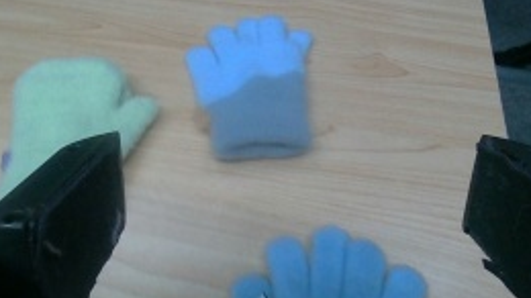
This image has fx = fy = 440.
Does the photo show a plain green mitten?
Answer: yes
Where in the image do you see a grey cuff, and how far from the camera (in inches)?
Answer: column 252, row 86, 11.0 inches
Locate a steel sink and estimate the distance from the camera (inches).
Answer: not in this picture
